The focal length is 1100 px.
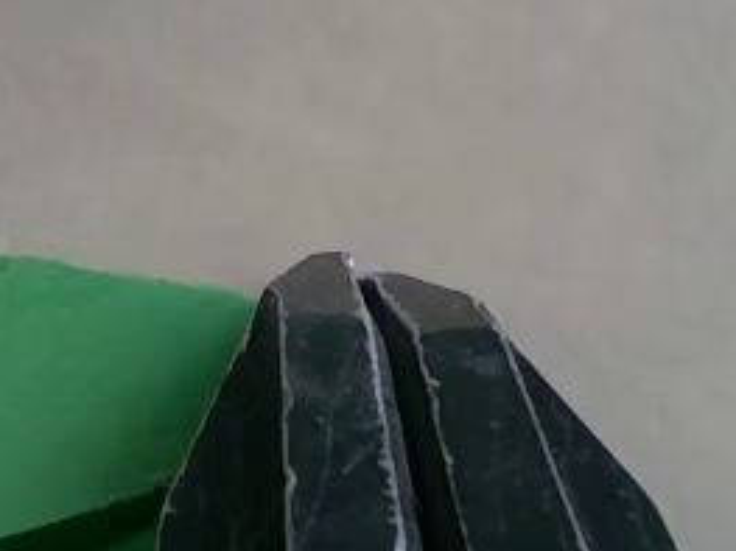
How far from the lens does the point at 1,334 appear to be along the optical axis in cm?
10.2

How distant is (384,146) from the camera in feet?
0.386

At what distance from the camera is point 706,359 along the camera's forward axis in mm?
107

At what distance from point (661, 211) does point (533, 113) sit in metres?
0.017

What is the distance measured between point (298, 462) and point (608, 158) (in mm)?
64

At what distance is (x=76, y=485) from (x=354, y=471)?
3.8cm

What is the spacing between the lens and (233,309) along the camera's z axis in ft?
0.348

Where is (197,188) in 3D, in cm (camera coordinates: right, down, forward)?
(-1.8, -0.9, 11.4)

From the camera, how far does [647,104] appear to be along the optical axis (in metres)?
0.121

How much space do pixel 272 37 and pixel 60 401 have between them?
5.0cm

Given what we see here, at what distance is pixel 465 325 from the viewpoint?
83 mm

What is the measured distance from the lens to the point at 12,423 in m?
0.097

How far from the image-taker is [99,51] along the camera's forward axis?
125 mm

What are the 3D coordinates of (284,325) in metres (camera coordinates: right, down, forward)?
(-0.006, 0.003, 0.078)

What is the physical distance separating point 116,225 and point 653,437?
0.184 feet

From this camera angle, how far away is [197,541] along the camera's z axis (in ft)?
0.214

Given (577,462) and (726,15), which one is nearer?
(577,462)

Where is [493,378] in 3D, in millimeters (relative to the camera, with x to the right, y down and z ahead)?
(8, 7, 76)

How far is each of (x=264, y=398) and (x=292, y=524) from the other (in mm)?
11
